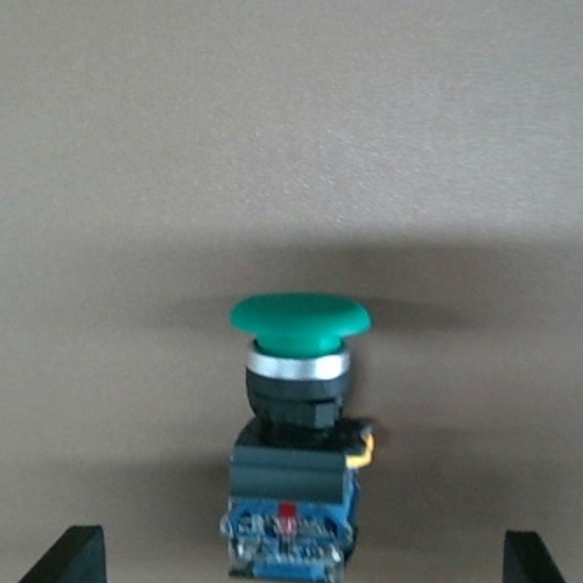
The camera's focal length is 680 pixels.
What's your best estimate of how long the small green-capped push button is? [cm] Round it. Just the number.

4

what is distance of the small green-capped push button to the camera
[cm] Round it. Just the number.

18

